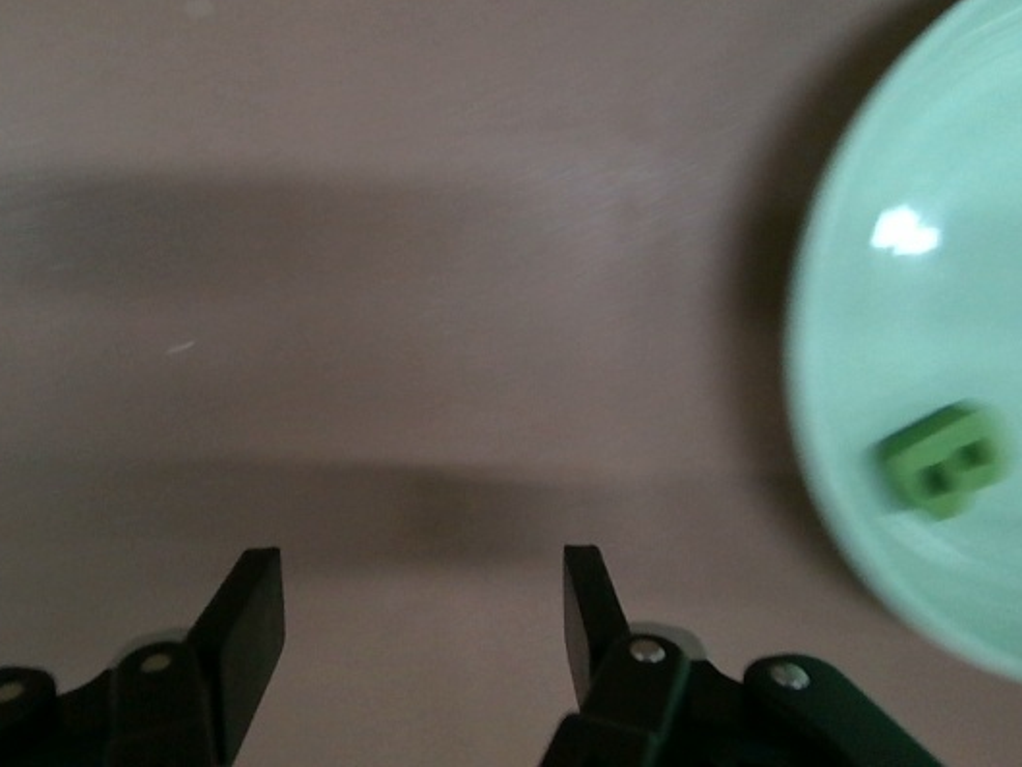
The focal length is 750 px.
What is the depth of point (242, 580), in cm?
13.8
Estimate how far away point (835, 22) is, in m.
0.195
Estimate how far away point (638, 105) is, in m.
0.194
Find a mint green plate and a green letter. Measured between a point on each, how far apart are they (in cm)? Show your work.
Mint green plate: pixel (949, 284), depth ≈ 20.0 cm
Green letter: pixel (941, 460), depth ≈ 20.0 cm
Offset across the image ≈ 4.8 cm
Depth offset = 20.0 - 20.0 = 0.0 cm
Distance = sqrt(offset across the image^2 + depth offset^2) = sqrt(4.8^2 + 0.0^2) = 4.8 cm
